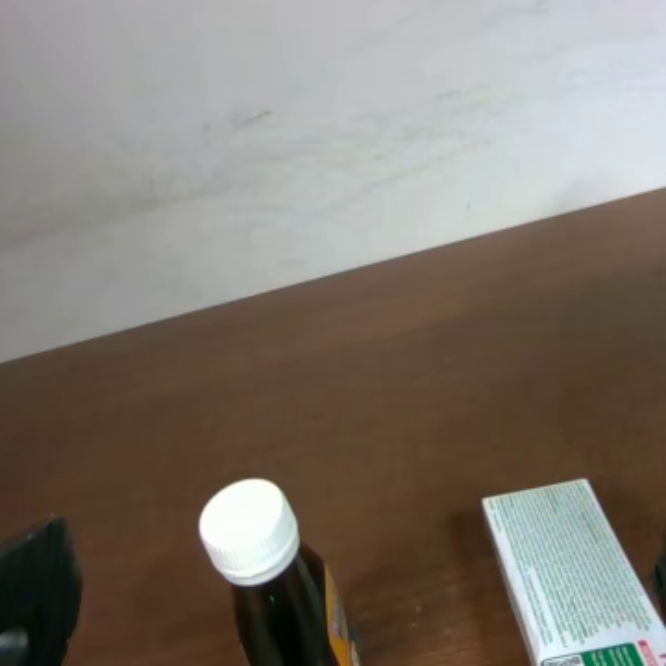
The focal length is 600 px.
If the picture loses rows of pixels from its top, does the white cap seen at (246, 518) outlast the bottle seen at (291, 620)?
No
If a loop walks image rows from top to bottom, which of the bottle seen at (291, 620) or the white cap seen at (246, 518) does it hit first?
The white cap
